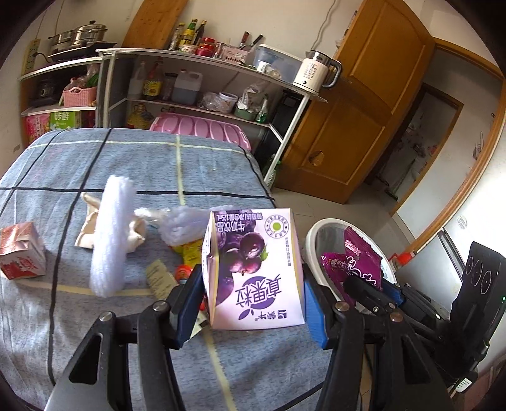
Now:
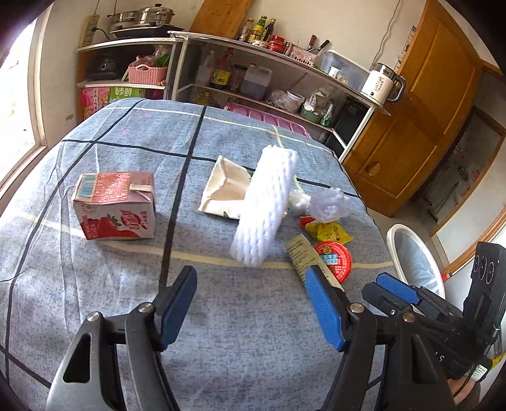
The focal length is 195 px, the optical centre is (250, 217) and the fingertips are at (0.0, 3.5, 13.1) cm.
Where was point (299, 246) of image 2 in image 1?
[155, 272]
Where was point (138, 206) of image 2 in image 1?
[23, 253]
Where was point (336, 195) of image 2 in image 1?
[179, 214]
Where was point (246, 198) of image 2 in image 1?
[95, 231]
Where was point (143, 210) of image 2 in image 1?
[27, 255]
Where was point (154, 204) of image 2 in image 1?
[39, 247]
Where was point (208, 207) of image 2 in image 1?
[81, 242]
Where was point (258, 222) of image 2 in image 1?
[100, 256]
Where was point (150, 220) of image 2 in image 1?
[36, 261]
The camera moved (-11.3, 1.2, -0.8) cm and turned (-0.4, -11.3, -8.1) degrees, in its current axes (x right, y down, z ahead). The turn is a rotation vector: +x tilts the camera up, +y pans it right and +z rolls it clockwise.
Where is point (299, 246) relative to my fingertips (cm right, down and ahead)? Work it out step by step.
In image 1: (155, 272)
Lens distortion: too large to triangulate
Depth ≈ 19.1 cm
Right of the camera ≈ 5.0 cm
Down from the camera ≈ 2.9 cm
Offset = (right, down, depth) - fingertips = (5.0, 2.9, 19.1) - (0.0, 3.5, 13.1) = (5.0, -0.6, 6.0) cm
If I closed now, would that point be between the fingertips? no
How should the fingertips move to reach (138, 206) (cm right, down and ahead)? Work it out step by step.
In image 1: (23, 253)
Lens distortion: too large to triangulate
Depth ≈ 13.0 cm
Right of the camera ≈ -8.4 cm
Down from the camera ≈ -0.8 cm
Offset = (right, down, depth) - fingertips = (-8.4, -0.8, 13.0) - (0.0, 3.5, 13.1) = (-8.4, -4.3, -0.1) cm
If I closed now, would that point be between the fingertips? no
